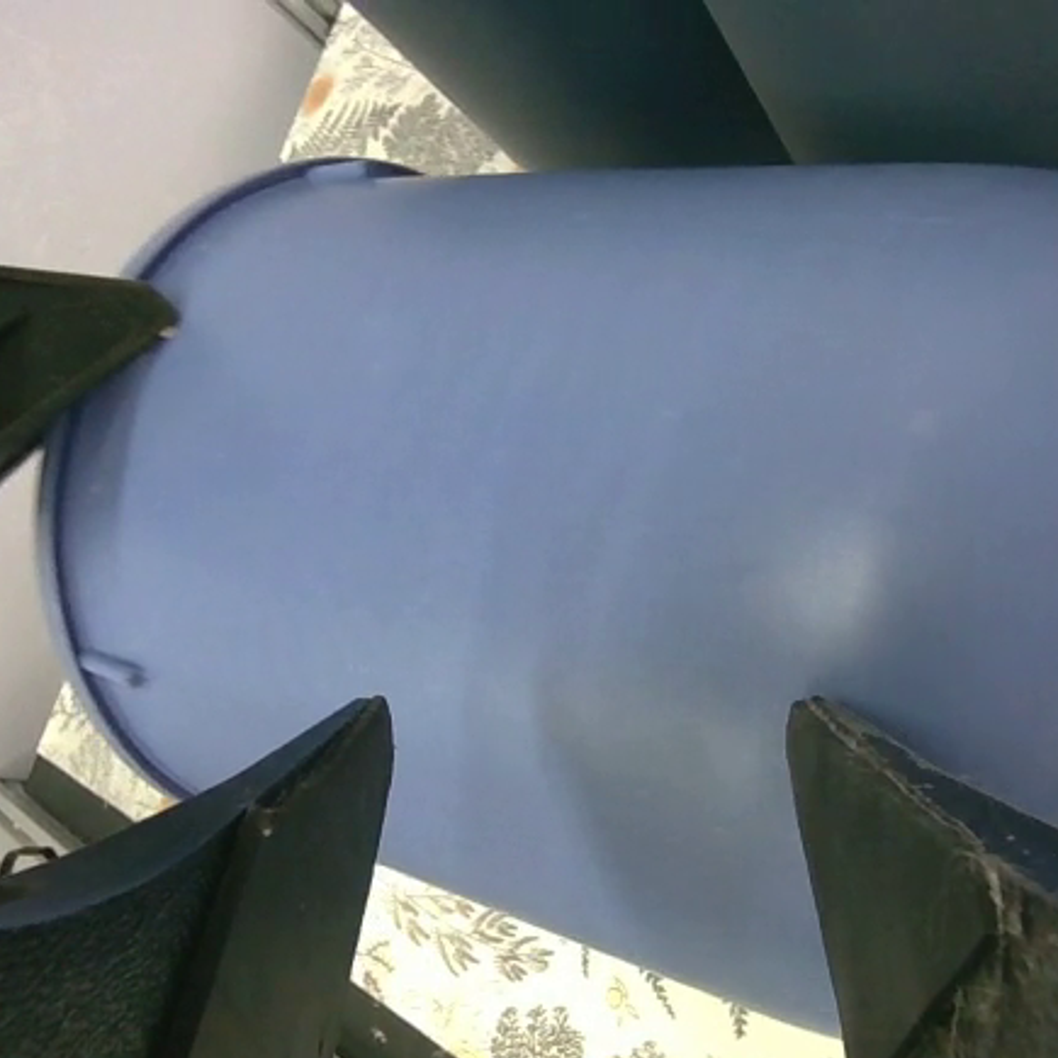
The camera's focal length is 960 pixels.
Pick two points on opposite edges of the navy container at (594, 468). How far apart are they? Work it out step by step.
Actual size ≈ 16.5 cm
Edges: (601, 946), (681, 172)
Size in pixels = √((681 - 601)² + (946 - 172)²) = 778 px
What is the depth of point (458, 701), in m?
0.191
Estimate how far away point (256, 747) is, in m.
0.241
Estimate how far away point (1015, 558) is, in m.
0.146
